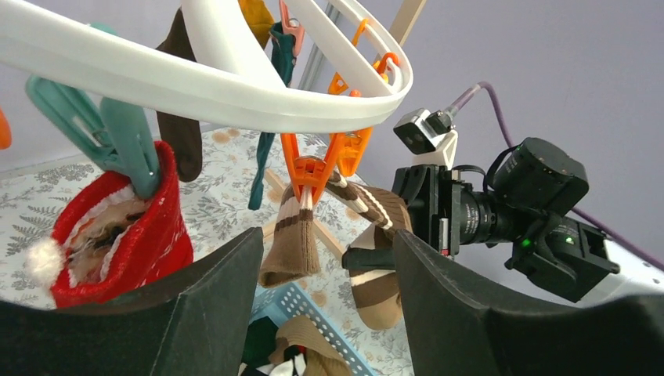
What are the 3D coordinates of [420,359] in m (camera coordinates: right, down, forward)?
(0.028, 0.054, 0.107)

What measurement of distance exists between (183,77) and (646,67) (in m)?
0.70

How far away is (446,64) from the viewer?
2.331 ft

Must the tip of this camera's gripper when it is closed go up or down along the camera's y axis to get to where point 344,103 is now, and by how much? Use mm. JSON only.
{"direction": "up", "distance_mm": 52}

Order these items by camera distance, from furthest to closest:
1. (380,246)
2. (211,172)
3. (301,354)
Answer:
(211,172) > (301,354) > (380,246)

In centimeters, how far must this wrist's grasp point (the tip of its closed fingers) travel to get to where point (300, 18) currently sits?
15.7

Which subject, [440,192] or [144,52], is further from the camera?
[440,192]

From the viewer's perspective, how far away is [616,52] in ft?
1.75

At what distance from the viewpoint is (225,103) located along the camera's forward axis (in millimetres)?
97

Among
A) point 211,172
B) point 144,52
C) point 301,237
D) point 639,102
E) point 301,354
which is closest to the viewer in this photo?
point 144,52

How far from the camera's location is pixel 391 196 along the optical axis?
298mm

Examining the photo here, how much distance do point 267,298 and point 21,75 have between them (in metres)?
0.48

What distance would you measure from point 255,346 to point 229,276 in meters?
0.42

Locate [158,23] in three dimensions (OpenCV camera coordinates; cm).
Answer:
(-29.7, -28.6, 56.5)

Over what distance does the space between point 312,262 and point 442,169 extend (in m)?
0.19

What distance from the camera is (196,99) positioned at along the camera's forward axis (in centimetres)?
9.2

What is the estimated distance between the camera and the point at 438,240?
12.26 inches

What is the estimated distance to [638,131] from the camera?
54.6 cm

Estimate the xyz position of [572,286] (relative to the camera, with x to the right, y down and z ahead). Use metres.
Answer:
(0.238, 0.094, 0.332)

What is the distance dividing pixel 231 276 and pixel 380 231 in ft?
0.73

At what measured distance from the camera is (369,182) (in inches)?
35.15

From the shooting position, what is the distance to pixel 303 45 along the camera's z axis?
869mm

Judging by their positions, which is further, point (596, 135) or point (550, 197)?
point (596, 135)

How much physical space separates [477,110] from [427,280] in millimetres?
692

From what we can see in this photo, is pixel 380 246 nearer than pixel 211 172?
Yes

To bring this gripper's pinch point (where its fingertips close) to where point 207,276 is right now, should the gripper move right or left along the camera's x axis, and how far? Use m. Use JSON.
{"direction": "left", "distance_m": 0.031}

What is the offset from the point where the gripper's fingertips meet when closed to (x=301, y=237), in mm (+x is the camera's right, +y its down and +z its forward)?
(-16, 8, 46)
